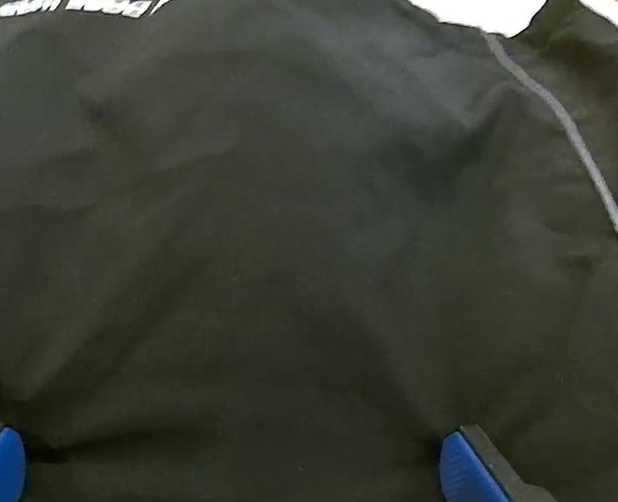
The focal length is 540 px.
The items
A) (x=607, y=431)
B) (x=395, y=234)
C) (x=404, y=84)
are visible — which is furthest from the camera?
(x=404, y=84)

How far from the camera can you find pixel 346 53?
0.549 feet

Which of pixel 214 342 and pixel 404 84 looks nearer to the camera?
pixel 214 342

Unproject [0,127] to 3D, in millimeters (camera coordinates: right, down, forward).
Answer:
(-97, -41, 148)

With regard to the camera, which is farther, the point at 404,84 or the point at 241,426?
the point at 404,84

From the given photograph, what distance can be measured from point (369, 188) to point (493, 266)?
1.58 inches

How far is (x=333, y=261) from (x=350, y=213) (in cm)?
1.6

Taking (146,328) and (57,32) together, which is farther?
(57,32)

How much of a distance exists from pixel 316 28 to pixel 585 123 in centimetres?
10.2

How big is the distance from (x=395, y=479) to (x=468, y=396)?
0.027m

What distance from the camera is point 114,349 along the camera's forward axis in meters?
0.116

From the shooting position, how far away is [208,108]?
0.150 meters

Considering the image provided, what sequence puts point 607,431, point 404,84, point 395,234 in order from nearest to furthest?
point 607,431 < point 395,234 < point 404,84

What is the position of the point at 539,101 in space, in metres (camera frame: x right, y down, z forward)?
(0.086, -0.055, 0.180)

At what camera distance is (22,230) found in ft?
0.428

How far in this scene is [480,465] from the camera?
98 mm

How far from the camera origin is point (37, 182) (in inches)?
5.46

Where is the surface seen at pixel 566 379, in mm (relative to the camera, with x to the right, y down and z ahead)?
(65, 31, 121)

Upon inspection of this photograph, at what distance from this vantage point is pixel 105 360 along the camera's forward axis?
11.5 centimetres

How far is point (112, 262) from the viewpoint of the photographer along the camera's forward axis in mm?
126

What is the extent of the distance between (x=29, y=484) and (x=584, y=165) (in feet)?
0.605

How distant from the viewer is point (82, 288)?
0.123m
